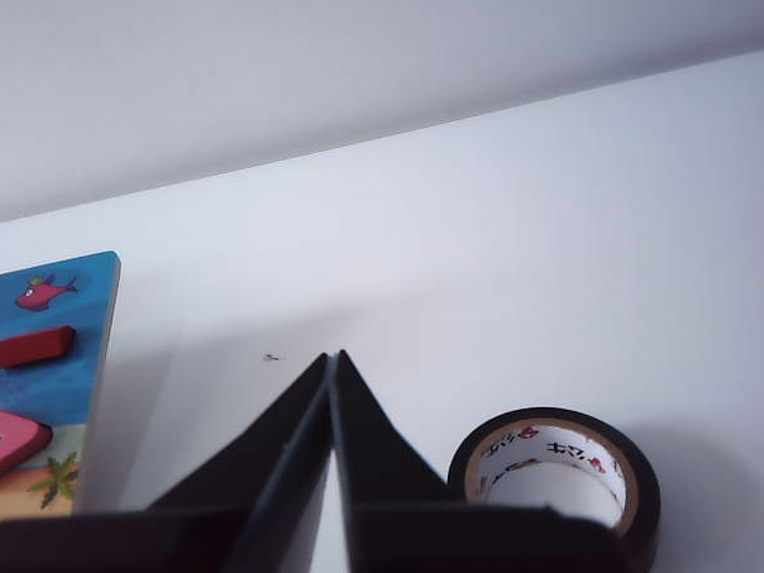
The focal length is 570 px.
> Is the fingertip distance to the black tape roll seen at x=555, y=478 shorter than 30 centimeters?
yes
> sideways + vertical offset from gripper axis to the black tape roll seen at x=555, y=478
7.7 centimeters right, 9.6 centimeters down
